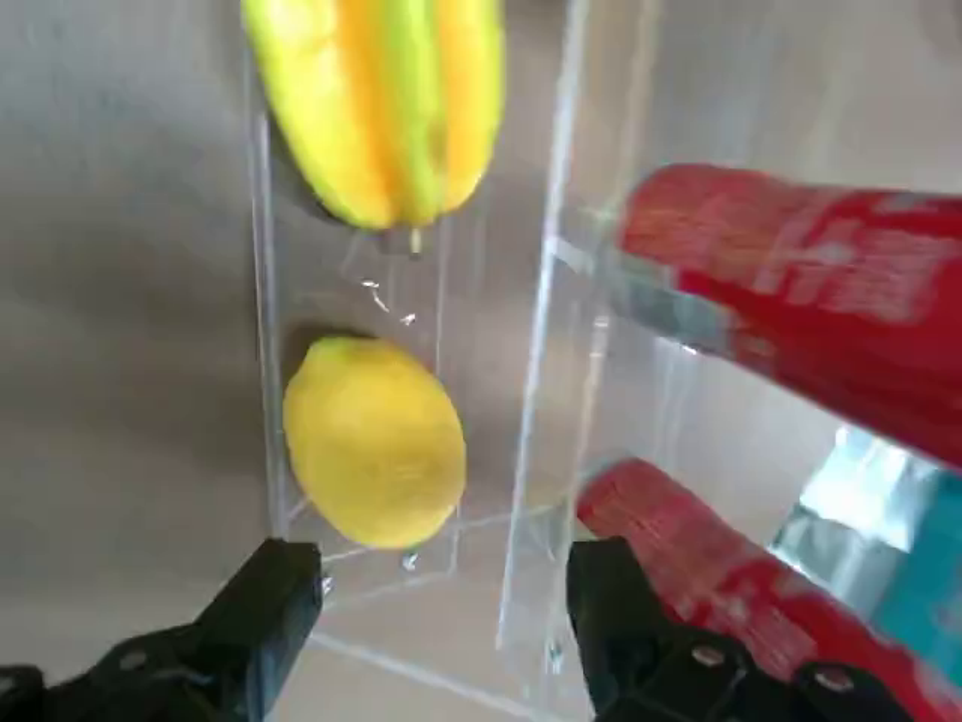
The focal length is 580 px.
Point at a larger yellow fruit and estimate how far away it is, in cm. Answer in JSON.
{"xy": [385, 89], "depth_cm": 15.0}
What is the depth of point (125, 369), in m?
0.200
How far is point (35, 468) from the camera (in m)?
0.198
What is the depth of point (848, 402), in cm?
12.0
